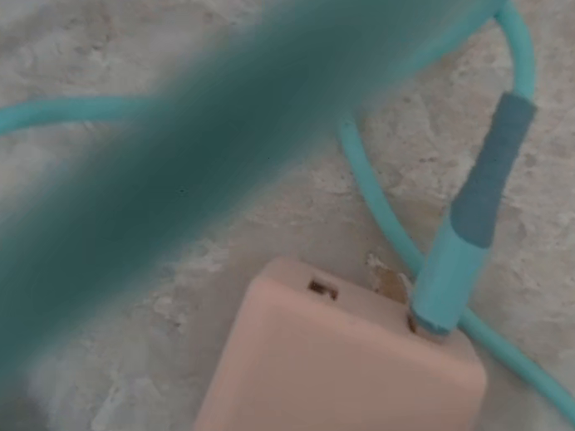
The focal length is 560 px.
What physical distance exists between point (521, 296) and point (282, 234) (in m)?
0.049

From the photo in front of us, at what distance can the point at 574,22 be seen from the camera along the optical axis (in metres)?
0.101

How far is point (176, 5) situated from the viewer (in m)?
0.113

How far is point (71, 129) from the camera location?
0.385 feet

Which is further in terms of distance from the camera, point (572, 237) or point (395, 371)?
point (572, 237)

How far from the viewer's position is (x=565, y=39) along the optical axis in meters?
0.102

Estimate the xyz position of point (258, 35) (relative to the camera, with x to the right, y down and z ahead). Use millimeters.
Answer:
(-5, -33, 111)

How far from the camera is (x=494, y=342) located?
0.105 meters

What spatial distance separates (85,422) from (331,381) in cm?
6.3

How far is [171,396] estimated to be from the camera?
0.386ft

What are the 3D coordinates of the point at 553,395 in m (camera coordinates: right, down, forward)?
(0.053, 0.034, 0.105)

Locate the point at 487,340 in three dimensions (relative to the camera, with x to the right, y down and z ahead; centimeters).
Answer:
(4.0, 2.3, 10.5)

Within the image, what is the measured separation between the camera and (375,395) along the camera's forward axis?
8.2 centimetres

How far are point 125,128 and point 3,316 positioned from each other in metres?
0.043

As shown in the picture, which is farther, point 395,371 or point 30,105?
point 30,105

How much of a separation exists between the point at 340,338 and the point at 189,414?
0.049 m

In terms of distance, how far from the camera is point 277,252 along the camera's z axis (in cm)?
11.3

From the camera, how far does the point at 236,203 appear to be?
11.3 cm

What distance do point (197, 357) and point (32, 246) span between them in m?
0.039

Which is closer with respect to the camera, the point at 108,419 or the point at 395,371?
the point at 395,371
